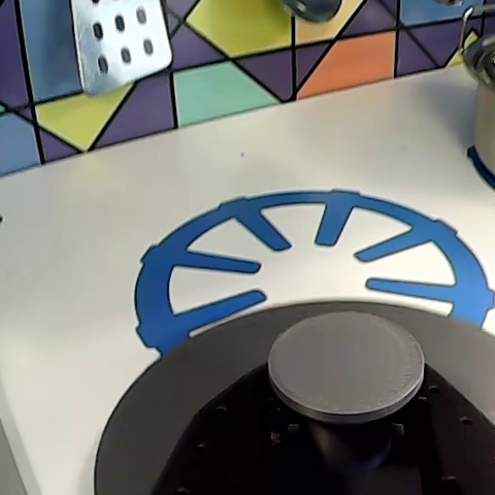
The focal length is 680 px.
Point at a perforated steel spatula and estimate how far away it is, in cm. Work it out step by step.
Location: (119, 40)
Edges: (77, 48), (168, 36)
Size in pixels = sqrt((168 - 77)**2 + (48 - 36)**2) = 92 px
True size ~ 3.1 cm
Distance = focal length * true size / size in pixels = 680 * 3.1 / 92 = 22.9 cm
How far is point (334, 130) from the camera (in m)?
0.28
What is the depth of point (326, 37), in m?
0.29
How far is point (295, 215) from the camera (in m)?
0.22
